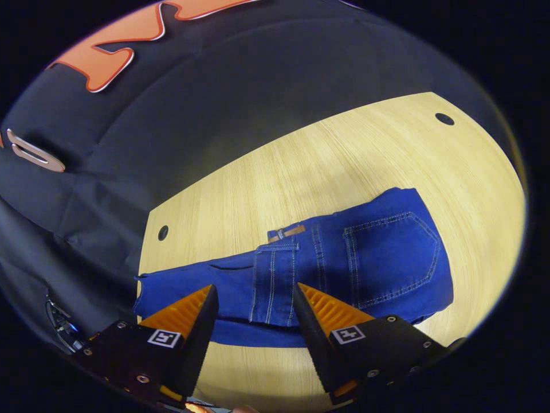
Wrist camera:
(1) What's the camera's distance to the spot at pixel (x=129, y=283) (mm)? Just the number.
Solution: 636
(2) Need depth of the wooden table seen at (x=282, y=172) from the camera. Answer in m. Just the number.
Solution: 0.381
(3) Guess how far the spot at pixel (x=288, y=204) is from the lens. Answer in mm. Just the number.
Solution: 332
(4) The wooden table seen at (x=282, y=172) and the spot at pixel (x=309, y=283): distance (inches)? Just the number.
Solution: 10.1
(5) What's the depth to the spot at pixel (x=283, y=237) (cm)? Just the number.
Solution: 27.4
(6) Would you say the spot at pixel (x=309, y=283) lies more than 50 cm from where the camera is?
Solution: no
